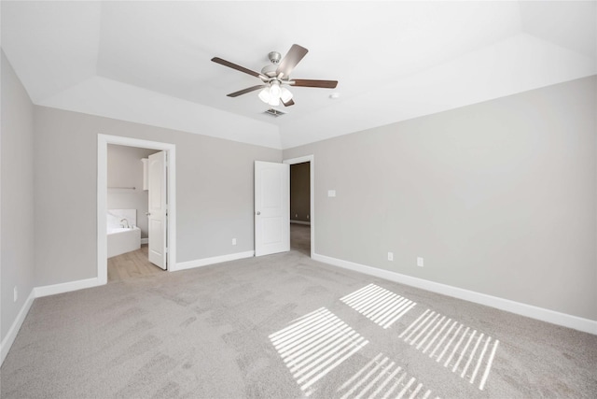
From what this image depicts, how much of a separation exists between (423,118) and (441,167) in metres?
0.73

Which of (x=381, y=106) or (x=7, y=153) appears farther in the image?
(x=381, y=106)

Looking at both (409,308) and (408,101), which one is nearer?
(409,308)

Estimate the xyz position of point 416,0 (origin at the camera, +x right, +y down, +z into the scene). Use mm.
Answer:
(884, -1489, 1796)

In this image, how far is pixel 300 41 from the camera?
7.41 feet

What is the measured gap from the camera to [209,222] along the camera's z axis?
4.39m

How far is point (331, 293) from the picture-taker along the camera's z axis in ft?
10.1

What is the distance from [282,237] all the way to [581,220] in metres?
4.37

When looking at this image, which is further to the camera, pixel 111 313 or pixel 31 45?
pixel 111 313

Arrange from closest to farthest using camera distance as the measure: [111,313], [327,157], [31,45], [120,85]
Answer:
[31,45], [111,313], [120,85], [327,157]

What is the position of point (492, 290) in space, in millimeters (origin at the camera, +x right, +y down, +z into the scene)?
(2196, 1026, 2719)

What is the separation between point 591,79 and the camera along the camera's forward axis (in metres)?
2.17

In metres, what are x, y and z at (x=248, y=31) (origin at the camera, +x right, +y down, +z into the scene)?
(-0.44, -1.49, 2.12)

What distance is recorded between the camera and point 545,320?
240 cm

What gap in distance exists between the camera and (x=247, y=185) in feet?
16.1

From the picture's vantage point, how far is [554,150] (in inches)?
92.6

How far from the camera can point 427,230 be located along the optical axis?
10.6ft

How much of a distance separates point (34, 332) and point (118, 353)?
1015 mm

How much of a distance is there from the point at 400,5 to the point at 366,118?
191 cm

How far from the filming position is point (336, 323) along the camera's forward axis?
7.73ft

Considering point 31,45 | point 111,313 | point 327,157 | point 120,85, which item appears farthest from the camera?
point 327,157

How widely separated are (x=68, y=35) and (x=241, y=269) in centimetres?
341

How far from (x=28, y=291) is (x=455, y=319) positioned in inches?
180
